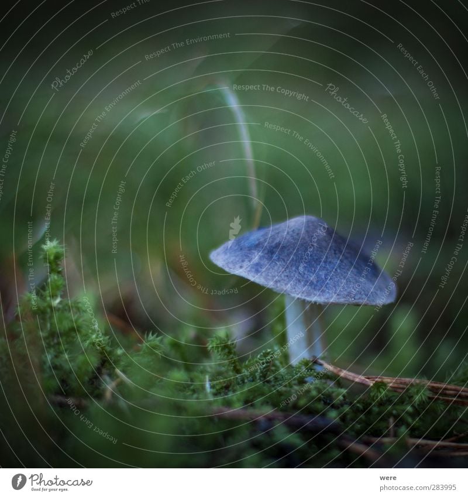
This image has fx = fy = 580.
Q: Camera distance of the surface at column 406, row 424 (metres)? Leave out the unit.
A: 0.111
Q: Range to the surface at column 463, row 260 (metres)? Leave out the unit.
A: 0.134
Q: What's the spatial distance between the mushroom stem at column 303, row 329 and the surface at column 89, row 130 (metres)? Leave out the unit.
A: 0.065
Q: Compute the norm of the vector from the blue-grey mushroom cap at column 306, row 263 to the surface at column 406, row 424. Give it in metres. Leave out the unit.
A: 0.036
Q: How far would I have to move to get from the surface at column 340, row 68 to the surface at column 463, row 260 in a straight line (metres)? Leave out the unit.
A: 0.052
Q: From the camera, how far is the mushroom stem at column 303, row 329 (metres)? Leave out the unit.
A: 0.129
